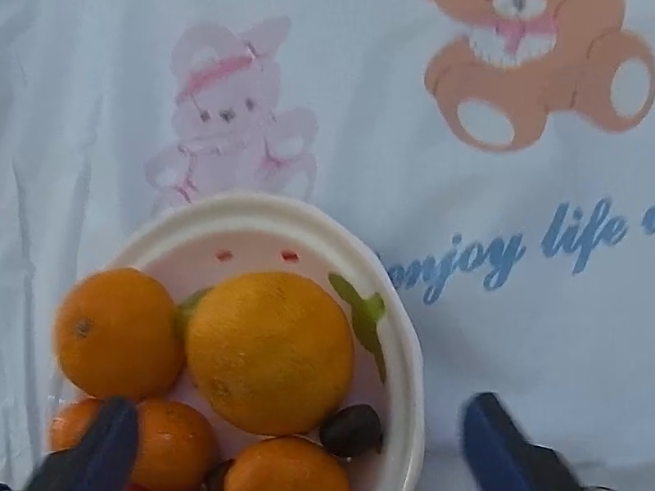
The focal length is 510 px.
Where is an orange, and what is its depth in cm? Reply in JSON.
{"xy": [268, 343], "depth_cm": 16.0}
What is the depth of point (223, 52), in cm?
29.0
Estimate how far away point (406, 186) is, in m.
0.20
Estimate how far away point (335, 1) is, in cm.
25.7
